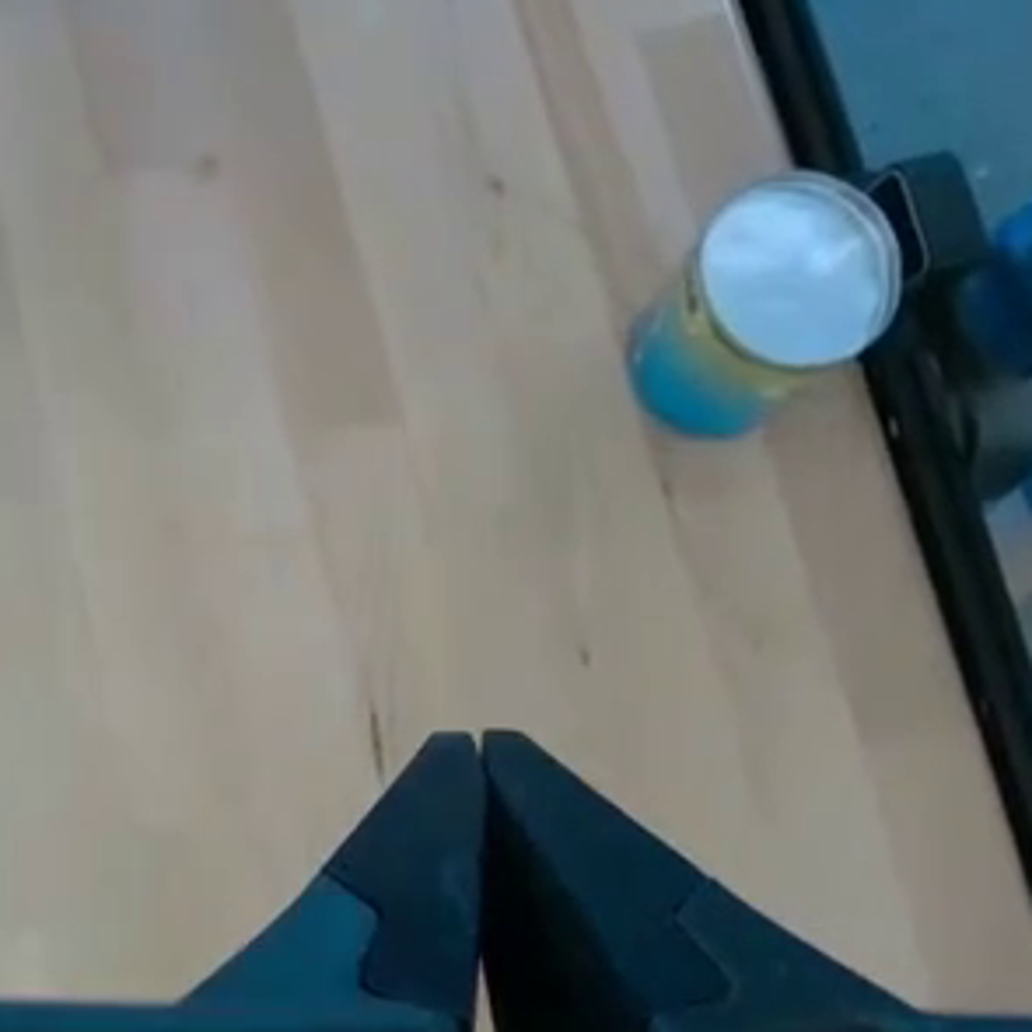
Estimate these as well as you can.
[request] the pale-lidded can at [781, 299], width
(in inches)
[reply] 2.3 inches
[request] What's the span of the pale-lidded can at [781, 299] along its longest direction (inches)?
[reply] 4.4 inches
